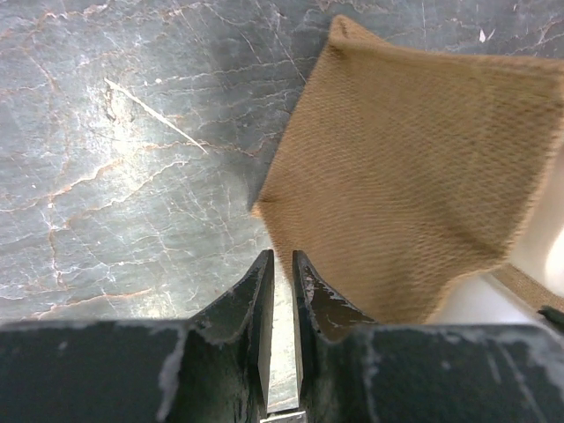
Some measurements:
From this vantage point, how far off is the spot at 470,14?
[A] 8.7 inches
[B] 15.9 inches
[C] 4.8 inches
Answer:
[A]
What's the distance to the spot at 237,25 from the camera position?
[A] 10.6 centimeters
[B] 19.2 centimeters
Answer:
[B]
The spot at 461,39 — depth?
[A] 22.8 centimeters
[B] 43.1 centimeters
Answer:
[A]
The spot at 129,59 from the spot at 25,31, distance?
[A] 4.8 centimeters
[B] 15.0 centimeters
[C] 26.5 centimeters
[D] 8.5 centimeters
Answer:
[A]
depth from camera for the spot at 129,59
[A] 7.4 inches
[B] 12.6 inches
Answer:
[A]
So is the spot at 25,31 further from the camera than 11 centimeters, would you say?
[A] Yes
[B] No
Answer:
[A]
